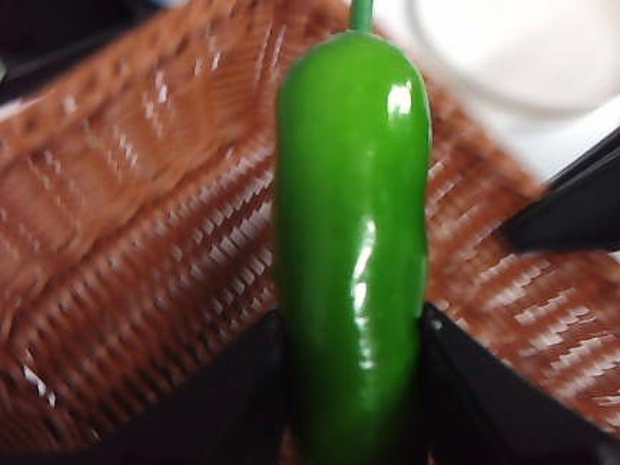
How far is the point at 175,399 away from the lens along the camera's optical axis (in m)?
0.094

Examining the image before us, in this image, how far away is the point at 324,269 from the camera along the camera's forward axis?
10.6 centimetres

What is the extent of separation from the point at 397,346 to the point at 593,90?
1.474 feet

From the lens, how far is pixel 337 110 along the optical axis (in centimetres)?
10.3

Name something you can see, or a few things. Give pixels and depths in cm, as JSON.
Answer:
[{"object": "cucumber", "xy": [354, 282], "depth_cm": 10.5}]

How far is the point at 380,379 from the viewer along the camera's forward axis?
108 millimetres

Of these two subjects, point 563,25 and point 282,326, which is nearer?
point 282,326

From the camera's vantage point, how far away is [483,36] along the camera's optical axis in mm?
516

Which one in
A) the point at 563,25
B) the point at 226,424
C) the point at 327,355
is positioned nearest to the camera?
the point at 226,424

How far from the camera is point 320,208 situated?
10.4 cm

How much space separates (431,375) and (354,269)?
24 mm

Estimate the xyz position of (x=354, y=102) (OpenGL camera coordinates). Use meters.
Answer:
(0.007, 0.021, -0.103)

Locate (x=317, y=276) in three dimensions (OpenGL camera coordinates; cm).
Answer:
(0.1, -0.7, -10.6)

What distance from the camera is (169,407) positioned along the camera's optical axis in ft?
0.303

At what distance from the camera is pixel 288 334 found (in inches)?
4.54

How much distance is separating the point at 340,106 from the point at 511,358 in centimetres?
25.1

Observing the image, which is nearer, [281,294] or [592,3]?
[281,294]

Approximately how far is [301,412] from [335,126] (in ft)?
0.164
